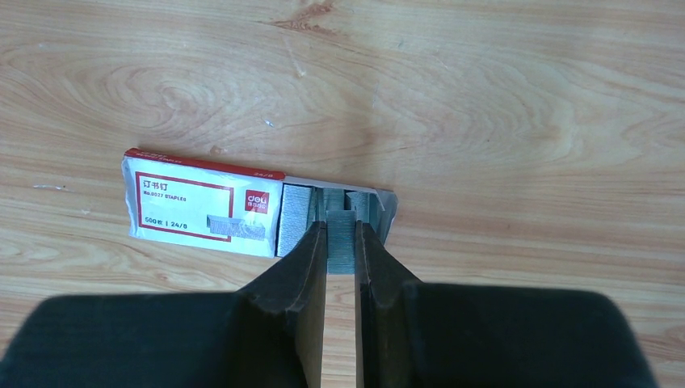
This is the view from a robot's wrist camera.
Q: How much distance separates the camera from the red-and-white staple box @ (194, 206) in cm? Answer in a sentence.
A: The red-and-white staple box @ (194, 206) sits about 15.1 cm away.
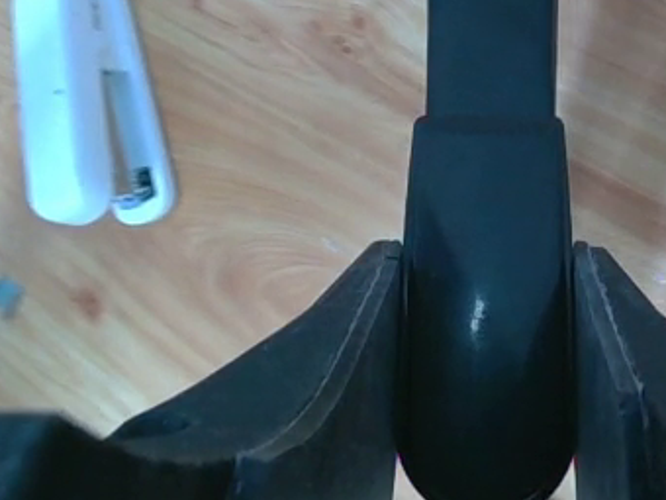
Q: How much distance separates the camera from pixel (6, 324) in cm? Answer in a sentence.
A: Pixel (6, 324) sits about 42.6 cm away.
